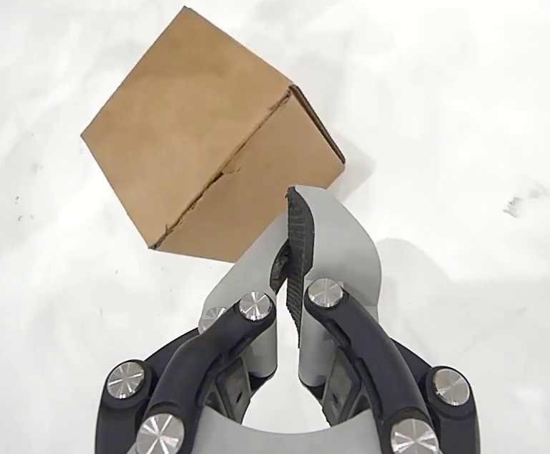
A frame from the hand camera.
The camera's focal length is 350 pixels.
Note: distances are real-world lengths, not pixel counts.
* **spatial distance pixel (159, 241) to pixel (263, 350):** 7.0 cm
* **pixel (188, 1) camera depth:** 27.3 cm
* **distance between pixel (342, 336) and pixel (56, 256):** 28.4 cm
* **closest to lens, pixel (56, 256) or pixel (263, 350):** pixel (263, 350)
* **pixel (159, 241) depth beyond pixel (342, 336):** 5.9 cm
